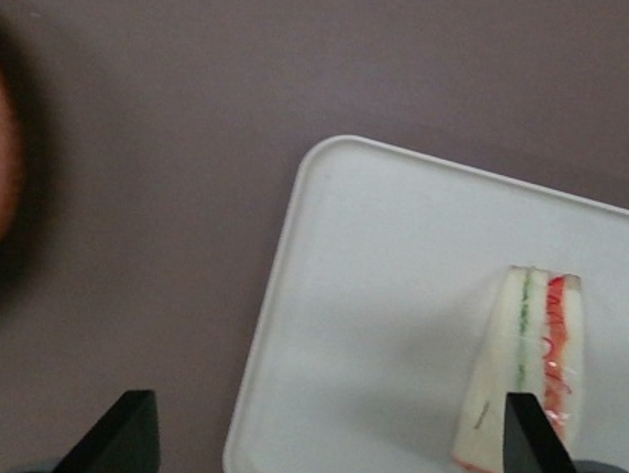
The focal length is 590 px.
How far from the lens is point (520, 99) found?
381mm

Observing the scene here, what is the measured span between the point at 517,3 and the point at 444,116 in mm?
90

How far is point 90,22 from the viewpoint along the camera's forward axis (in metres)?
0.434

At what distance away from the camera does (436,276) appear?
397 millimetres

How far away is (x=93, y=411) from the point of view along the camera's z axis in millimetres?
450

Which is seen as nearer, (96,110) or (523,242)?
(523,242)

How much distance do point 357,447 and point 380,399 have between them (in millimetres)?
38

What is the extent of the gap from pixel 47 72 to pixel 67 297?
163 millimetres

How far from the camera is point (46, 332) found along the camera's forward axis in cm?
45.3

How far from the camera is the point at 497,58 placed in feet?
1.254

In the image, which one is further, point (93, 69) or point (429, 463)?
point (93, 69)

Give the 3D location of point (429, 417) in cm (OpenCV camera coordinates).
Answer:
(7.9, 12.4, 40.4)

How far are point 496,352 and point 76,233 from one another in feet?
1.004

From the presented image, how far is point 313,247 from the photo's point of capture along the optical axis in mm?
412

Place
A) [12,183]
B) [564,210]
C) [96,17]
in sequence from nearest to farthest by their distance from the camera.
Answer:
[564,210] < [12,183] < [96,17]

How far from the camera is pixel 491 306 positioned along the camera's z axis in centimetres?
39.2

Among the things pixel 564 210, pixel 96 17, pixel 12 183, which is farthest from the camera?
pixel 96 17

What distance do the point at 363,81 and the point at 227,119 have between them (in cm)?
10.0

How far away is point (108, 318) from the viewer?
44.4cm

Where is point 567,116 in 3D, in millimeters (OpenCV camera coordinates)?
(169, -80, 376)

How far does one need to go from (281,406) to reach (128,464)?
0.292 metres

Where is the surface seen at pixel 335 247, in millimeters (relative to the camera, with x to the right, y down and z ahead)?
(15, 7, 409)
